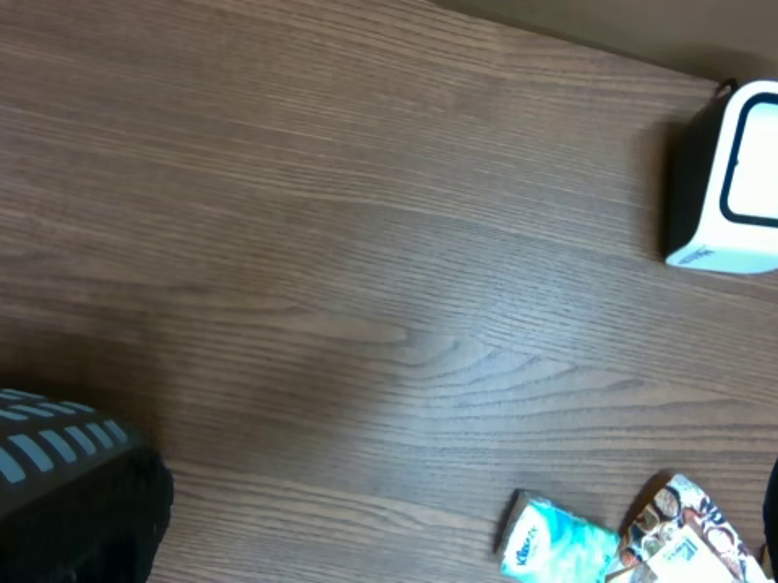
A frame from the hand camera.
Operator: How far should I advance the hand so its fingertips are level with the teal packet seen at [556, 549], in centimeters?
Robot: 17.6 cm
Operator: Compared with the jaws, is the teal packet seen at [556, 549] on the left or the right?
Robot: Right
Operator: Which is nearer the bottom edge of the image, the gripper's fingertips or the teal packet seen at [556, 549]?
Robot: The teal packet seen at [556, 549]
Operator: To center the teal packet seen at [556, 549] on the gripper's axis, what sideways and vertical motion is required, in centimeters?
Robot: 8.2 cm to the right / 24.6 cm down
